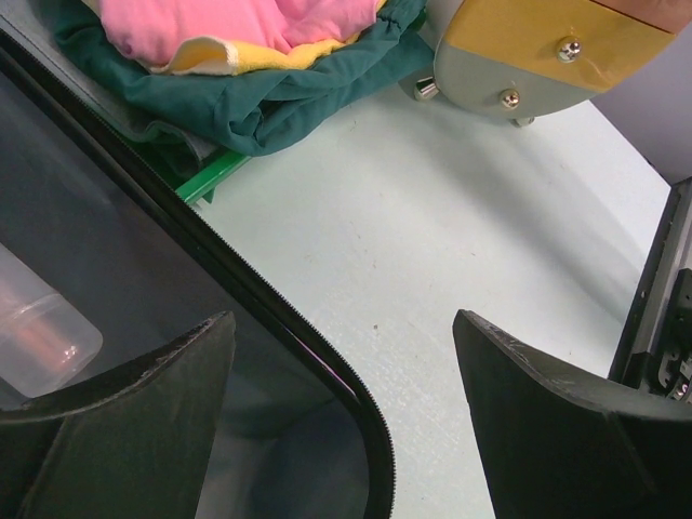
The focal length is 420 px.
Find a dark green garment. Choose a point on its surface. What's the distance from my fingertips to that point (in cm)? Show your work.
Where the fingertips would meet: pixel (344, 313), depth: about 14.9 cm
Dark green garment: pixel (255, 112), depth: about 28.9 cm
Forward = object depth - fingertip depth = 28.9 - 14.9 = 14.0 cm
Right of the fingertips: about -6.3 cm
Down from the fingertips: about -12.1 cm
Straight-line distance = sqrt(forward^2 + right^2 + down^2) = sqrt(14.0^2 + (-6.3)^2 + (-12.1)^2) = 19.5 cm
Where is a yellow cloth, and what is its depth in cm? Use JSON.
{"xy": [202, 54], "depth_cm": 27.3}
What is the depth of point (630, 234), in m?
0.57
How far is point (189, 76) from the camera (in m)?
0.28
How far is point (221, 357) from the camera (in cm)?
13.3
